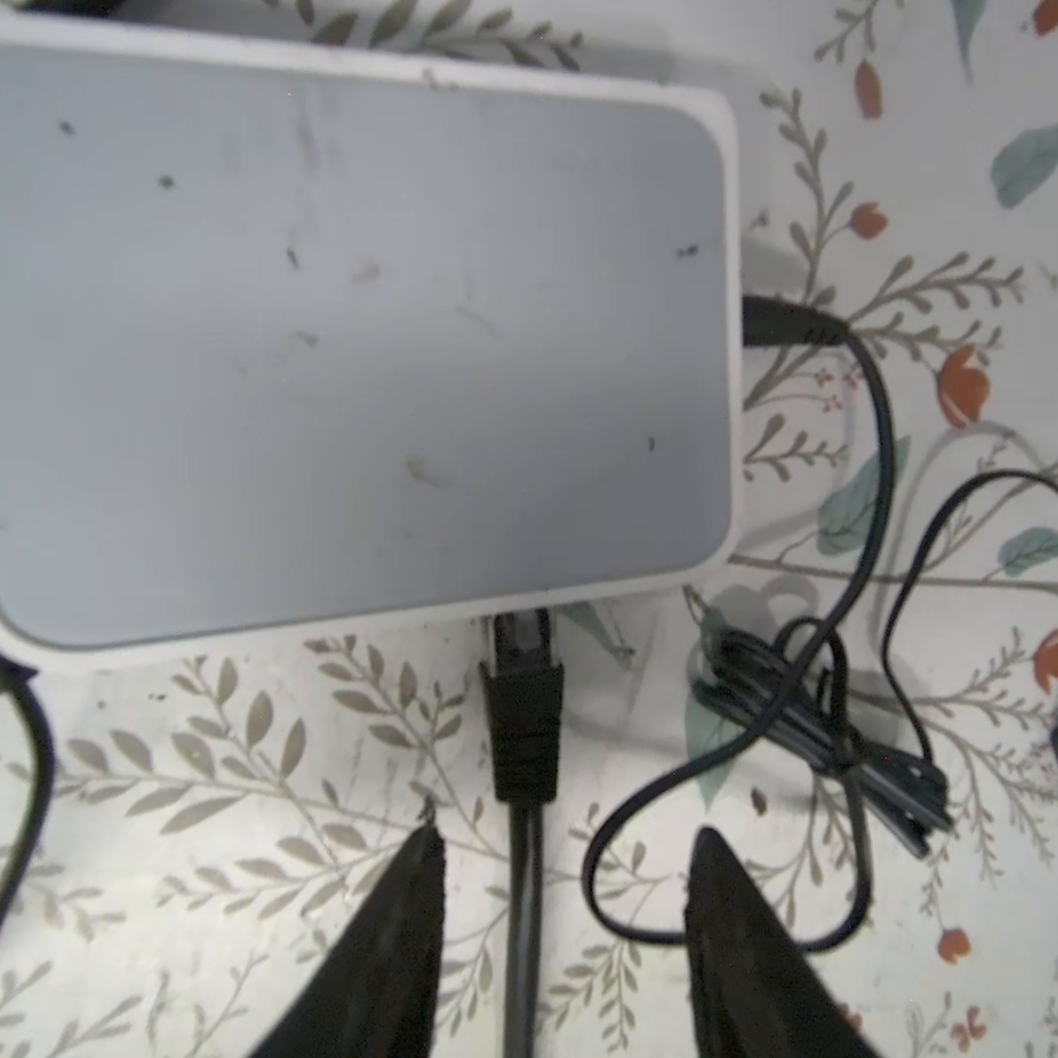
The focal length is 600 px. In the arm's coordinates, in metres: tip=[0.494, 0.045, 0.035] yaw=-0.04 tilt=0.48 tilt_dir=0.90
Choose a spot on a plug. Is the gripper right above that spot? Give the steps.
Plug: at (526, 729)
Going straight down, the gripper lands at: (535, 810)
Error right in the picture ~ -0.004 m
Error up in the picture ~ 0.018 m
Picture right, in the arm's axes = (cos(yaw), sin(yaw)) = (cos(-0.04), sin(-0.04)) = (0.999, -0.040)
Picture up, in the arm's axes = (-sin(yaw), cos(yaw)) = (0.040, 0.999)
Move = error right * picture right + error up * picture up = -0.004 * (0.999, -0.040) + 0.018 * (0.040, 0.999) = (-0.003, 0.018) m
New position = tip + move = (0.494, 0.045) + (-0.003, 0.018) = (0.491, 0.063) m
Length of the move = sqrt((-0.003)**2 + 0.018**2) = 0.018 m
Lined up (within 0.02 m)? 0.018 < 0.02, so yes
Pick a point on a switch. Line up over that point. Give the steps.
Switch: at (318, 340)
Going straight down, the gripper lands at: (535, 810)
Error right in the picture ~ -0.034 m
Error up in the picture ~ 0.074 m
Picture right, in the arm's axes = (cos(yaw), sin(yaw)) = (cos(-0.04), sin(-0.04)) = (0.999, -0.040)
Picture up, in the arm's axes = (-sin(yaw), cos(yaw)) = (0.040, 0.999)
Move = error right * picture right + error up * picture up = -0.034 * (0.999, -0.040) + 0.074 * (0.040, 0.999) = (-0.031, 0.075) m
New position = tip + move = (0.494, 0.045) + (-0.031, 0.075) = (0.463, 0.120) m
Length of the move = sqrt((-0.031)**2 + 0.075**2) = 0.081 m
Already lined up (within 0.02 m)? 0.081 >= 0.02, so no
